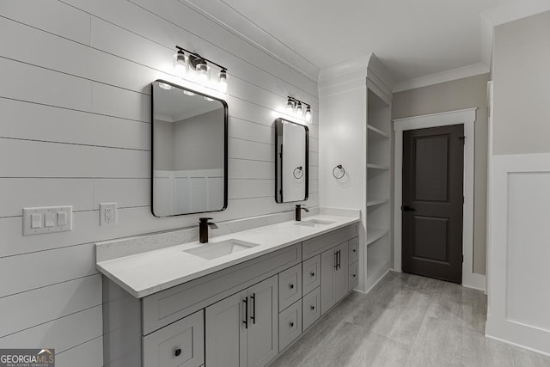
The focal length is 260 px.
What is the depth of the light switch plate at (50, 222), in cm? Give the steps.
Opposite edges: (22, 222), (72, 219)
Physical size ≈ 23.9 cm
Size in pixels = √((72 - 22)² + (222 - 219)²) = 50 px
Distance from the camera = focal length × physical size / size in pixels = 260 × 23.9 / 50 = 124.3 cm
